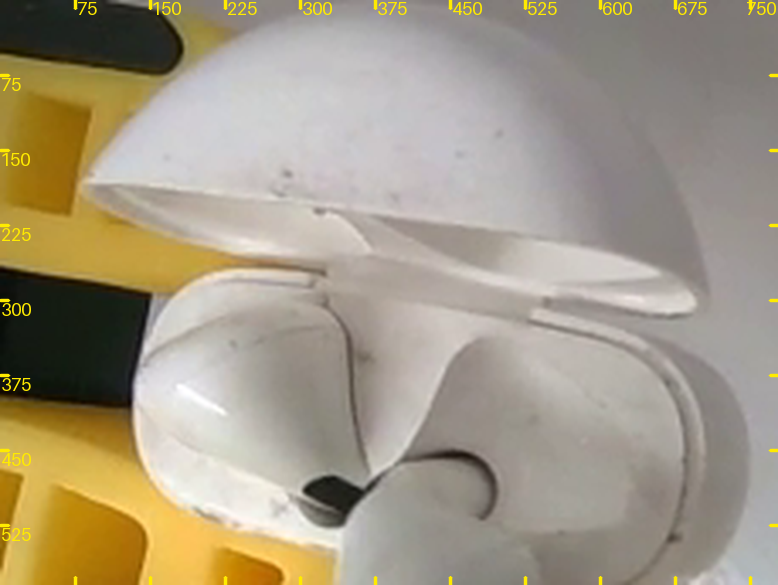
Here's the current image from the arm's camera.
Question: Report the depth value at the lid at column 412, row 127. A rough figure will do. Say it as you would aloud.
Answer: Nine centimetres

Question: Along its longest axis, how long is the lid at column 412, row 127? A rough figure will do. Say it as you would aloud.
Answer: Four centimetres

